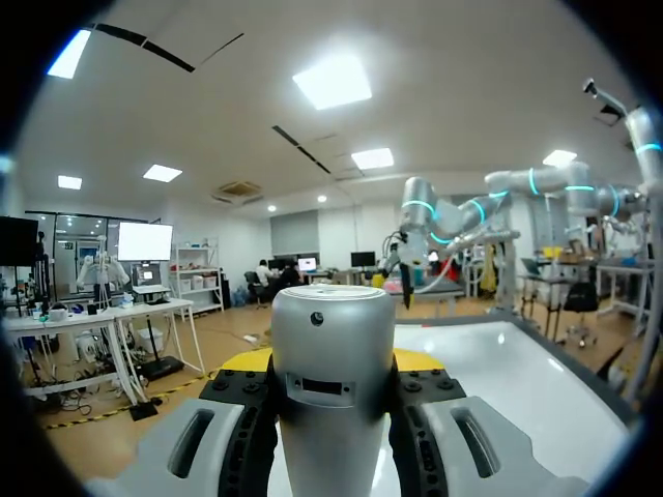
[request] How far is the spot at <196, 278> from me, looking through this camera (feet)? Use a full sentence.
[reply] The z-distance from the camera to the spot at <196, 278> is 12.9ft.
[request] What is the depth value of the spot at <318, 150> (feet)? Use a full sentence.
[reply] The spot at <318, 150> appears at a camera distance of 9.6ft.
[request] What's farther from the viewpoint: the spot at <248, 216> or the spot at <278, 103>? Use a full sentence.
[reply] From the camera's viewpoint, the farther of the spot at <248, 216> and the spot at <278, 103> is the spot at <248, 216>.
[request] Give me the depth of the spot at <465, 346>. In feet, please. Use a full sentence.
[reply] The estimated depth of the spot at <465, 346> from the camera is 1.7ft.
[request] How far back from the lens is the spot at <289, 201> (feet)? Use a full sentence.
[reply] The spot at <289, 201> has a depth from the camera of 16.3ft.
